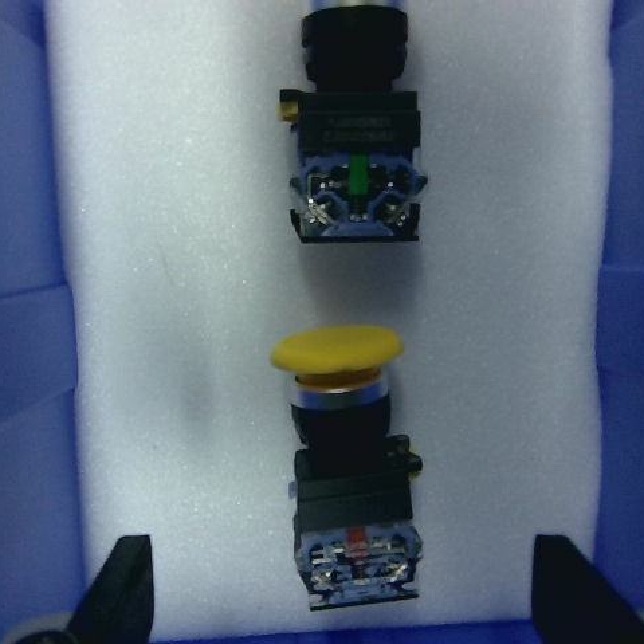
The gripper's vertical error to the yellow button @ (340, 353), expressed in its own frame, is 4.6 cm up.
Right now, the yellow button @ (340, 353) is 5.4 cm from the gripper tips.
